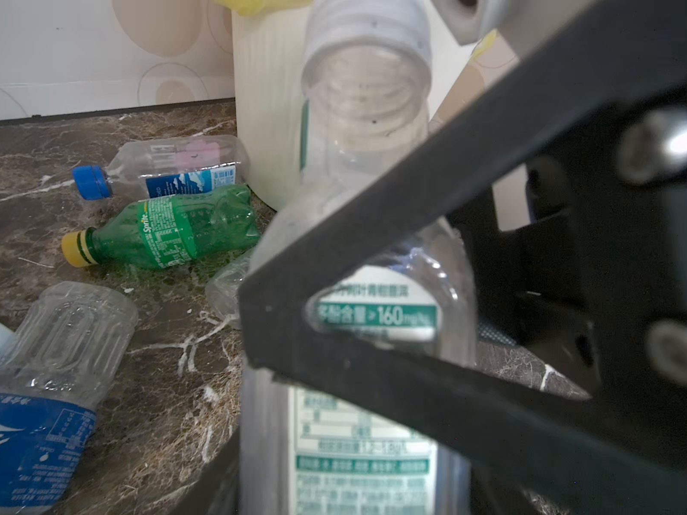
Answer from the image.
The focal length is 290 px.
### What depth does the camera see the green bottle at (x=166, y=232) at?
a) 26.3cm
b) 13.0cm
a

### What depth does the camera see the loose bottles at (x=175, y=164) at?
a) 16.5cm
b) 31.0cm
b

### What depth does the camera see the blue-labelled bottle at (x=23, y=437) at?
a) 31.7cm
b) 8.5cm
c) 16.4cm
d) 4.4cm
c

### What depth does the camera see the point at (x=98, y=482) at?
a) 9.5cm
b) 20.6cm
c) 45.0cm
d) 97.9cm
b

### What depth does the camera see the point at (x=274, y=64) at?
a) 12.1cm
b) 24.9cm
b

